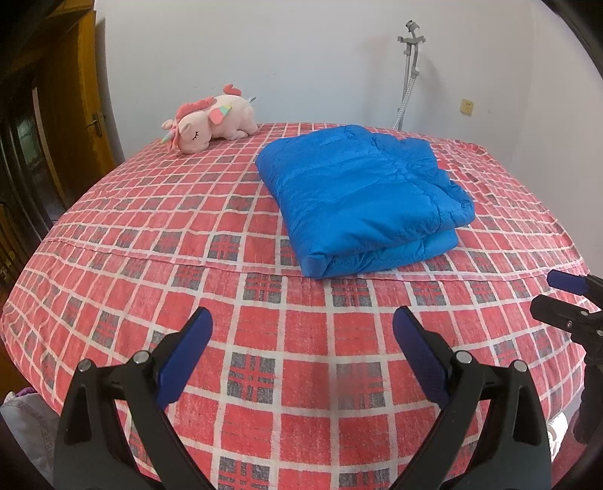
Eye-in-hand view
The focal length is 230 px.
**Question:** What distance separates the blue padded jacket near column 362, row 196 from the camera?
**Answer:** Somewhere near 223 mm.

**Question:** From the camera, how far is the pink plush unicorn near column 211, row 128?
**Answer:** The pink plush unicorn near column 211, row 128 sits about 568 mm away.

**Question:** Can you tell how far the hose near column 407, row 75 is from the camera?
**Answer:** Roughly 777 mm from the viewpoint.

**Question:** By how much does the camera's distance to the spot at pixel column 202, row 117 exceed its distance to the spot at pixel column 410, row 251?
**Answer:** About 274 mm further away.

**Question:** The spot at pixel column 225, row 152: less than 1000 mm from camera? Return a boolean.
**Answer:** True

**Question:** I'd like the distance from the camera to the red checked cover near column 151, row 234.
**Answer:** 307 mm.

